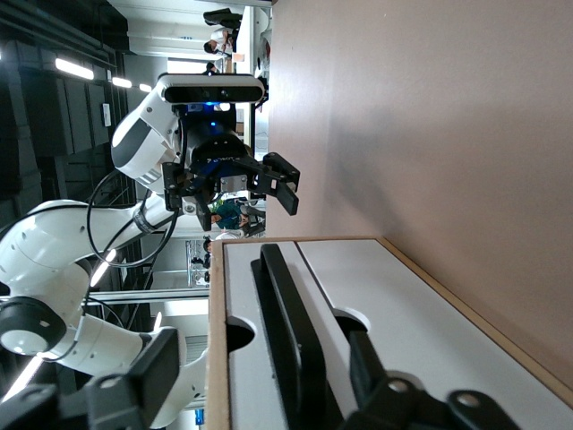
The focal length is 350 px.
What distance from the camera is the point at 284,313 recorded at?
19.7 centimetres

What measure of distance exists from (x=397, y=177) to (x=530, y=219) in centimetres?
17.2

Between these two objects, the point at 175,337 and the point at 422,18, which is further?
the point at 422,18

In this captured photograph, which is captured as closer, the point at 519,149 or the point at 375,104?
the point at 519,149

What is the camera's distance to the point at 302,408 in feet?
0.533

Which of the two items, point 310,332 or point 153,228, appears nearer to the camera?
point 310,332

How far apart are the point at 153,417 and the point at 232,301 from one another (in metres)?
0.142

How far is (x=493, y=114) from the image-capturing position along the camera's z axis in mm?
248

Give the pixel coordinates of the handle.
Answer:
(284, 327)

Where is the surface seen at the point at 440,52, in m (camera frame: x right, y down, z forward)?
(0.135, -0.147, 0.307)

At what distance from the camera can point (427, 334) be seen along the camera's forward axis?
234mm

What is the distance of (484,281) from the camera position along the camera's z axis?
0.848 feet

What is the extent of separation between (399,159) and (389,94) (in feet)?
0.266

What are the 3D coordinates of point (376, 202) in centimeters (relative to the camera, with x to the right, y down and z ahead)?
(11.0, -1.7, 43.5)

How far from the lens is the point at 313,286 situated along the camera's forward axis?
0.293 metres

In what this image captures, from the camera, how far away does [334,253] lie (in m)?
0.356

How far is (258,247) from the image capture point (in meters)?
0.364

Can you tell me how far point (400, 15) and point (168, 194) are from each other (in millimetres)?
325
